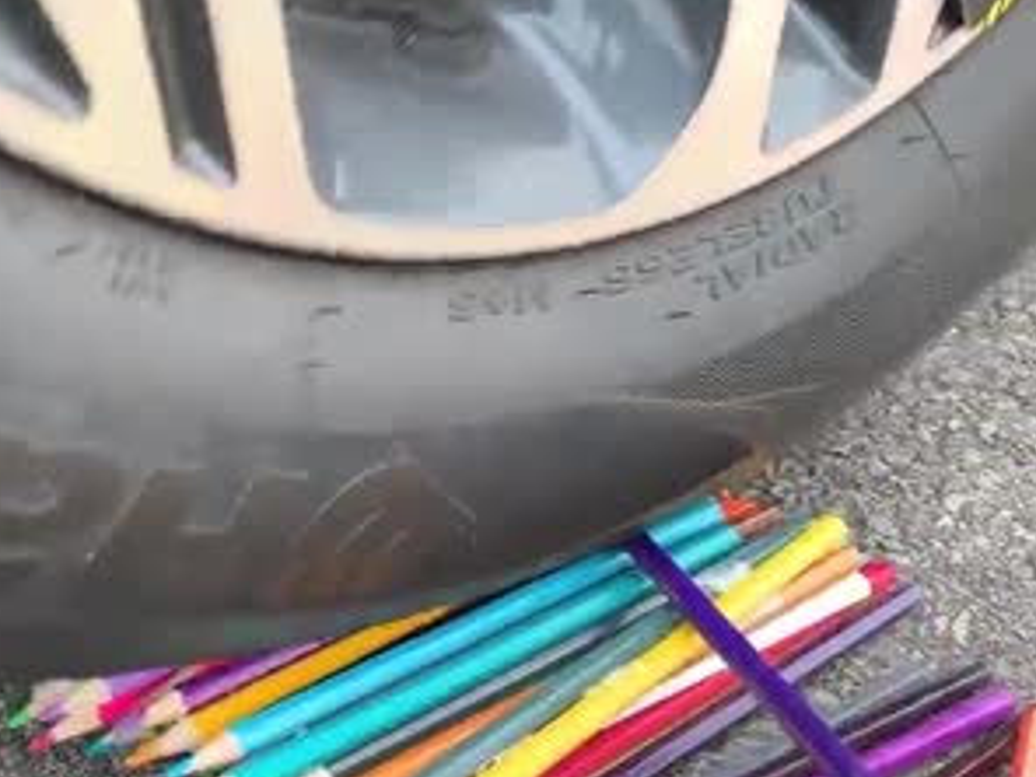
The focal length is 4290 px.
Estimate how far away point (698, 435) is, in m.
1.038
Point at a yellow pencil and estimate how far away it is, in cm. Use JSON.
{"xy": [593, 712], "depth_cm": 107.8}
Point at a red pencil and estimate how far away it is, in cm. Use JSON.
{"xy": [631, 740], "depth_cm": 108.3}
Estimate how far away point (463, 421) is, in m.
0.986
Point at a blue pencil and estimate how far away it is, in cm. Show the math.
Pixel: (442, 645)
Endpoints: (197, 764), (722, 512)
Apparent span = sqrt((722 - 197)^2 + (764 - 512)^2) = 582 px
Actual span: about 14.6 cm
Depth = focal length * actual span / apparent span = 4290 * 14.6 / 582 = 107.6 cm
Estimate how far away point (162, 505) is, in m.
0.955
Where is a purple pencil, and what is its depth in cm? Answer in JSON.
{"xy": [789, 708], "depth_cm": 106.4}
